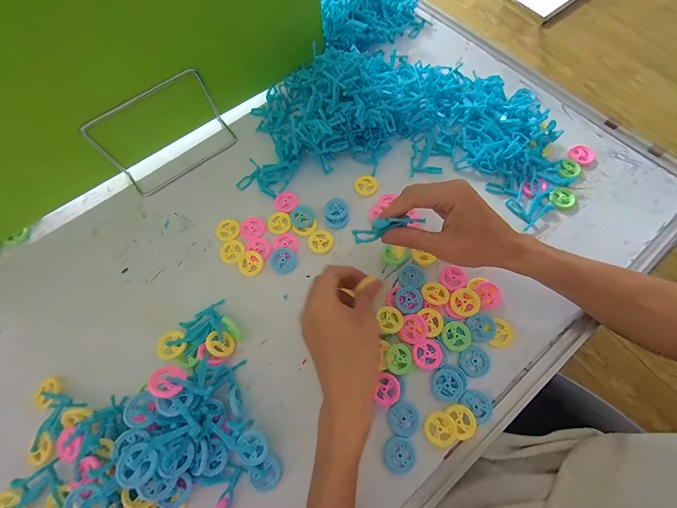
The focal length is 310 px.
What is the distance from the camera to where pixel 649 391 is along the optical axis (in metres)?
0.72

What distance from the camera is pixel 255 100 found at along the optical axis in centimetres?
45.6

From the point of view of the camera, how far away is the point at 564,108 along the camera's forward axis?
17.22 inches

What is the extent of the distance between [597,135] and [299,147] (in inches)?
15.80

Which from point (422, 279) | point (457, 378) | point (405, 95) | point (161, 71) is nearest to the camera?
point (457, 378)

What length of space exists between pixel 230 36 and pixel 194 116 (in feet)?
0.40

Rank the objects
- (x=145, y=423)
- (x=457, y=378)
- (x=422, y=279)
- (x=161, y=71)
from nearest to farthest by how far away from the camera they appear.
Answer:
1. (x=145, y=423)
2. (x=457, y=378)
3. (x=422, y=279)
4. (x=161, y=71)

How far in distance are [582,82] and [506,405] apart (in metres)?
1.26

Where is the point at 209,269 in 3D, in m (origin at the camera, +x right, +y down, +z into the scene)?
(-0.152, 0.018, 0.362)

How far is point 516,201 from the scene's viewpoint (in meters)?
0.38

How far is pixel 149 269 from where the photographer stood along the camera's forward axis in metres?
0.37

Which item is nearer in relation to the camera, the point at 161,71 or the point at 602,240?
the point at 602,240

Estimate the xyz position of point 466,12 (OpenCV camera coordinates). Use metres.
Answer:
(0.533, -1.007, 1.281)

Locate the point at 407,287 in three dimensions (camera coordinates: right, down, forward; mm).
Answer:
(78, 37, 344)

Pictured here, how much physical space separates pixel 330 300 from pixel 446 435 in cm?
17.1

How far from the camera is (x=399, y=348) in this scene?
31.7cm

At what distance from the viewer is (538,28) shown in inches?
44.29

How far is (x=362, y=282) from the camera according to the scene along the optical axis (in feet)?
1.00

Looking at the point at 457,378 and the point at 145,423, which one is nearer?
the point at 145,423

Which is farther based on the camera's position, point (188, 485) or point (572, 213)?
point (572, 213)

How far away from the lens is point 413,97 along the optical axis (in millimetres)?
383

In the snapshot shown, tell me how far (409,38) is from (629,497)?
2.058ft

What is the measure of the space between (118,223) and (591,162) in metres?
0.61
